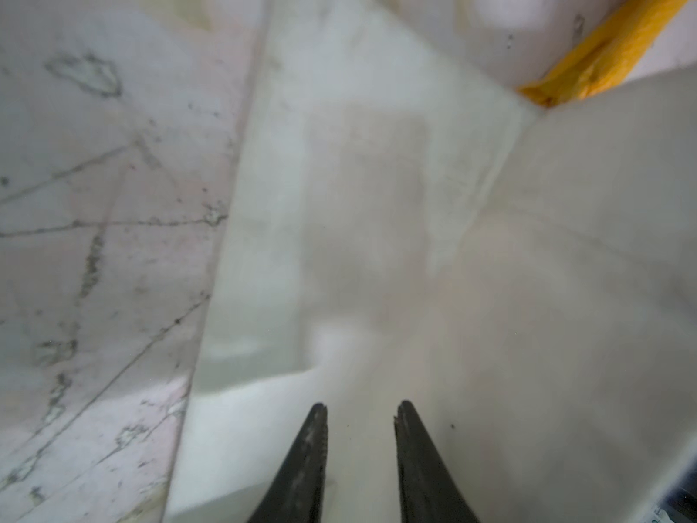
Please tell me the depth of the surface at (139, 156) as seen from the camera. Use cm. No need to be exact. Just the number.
7

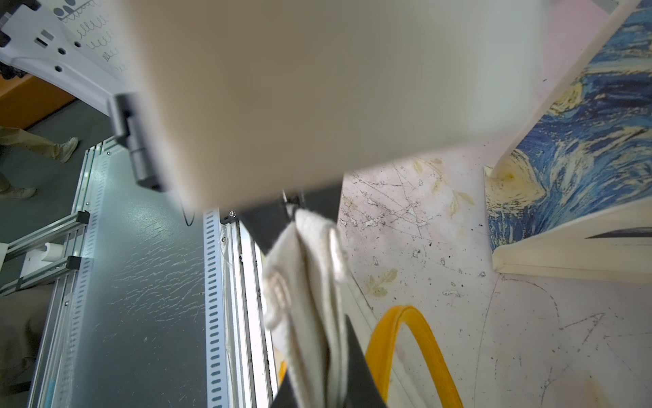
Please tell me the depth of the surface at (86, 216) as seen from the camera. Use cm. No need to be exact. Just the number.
63

